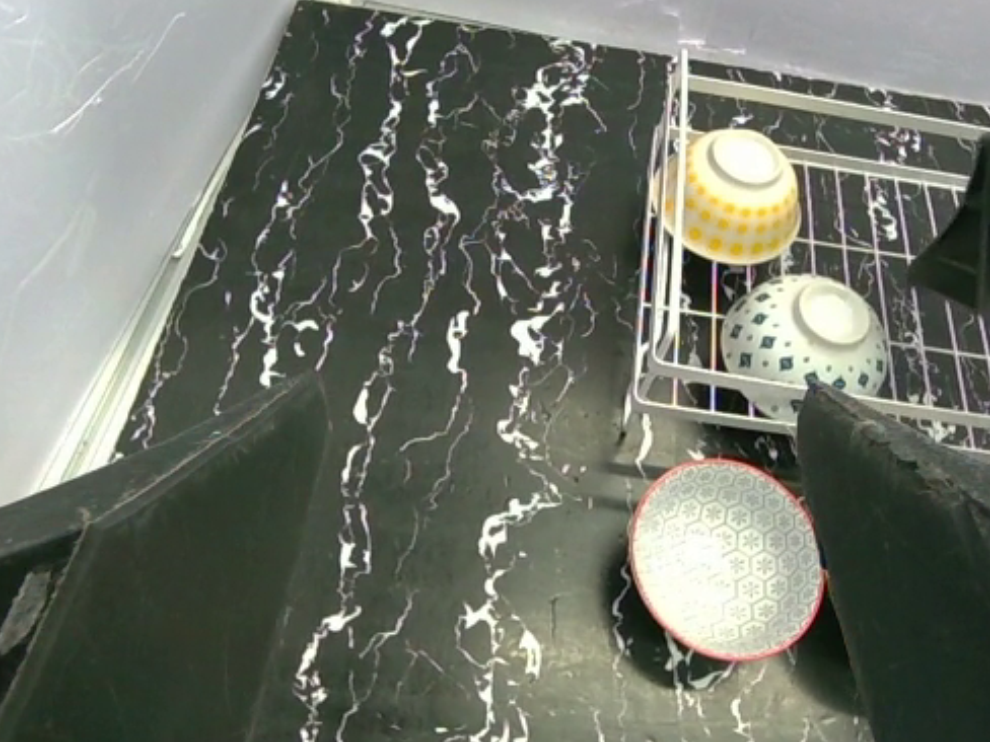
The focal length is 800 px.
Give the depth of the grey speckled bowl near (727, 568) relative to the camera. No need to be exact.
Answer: 490 mm
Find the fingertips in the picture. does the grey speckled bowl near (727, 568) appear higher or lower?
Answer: lower
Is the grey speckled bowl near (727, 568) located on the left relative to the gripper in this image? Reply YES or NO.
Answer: NO
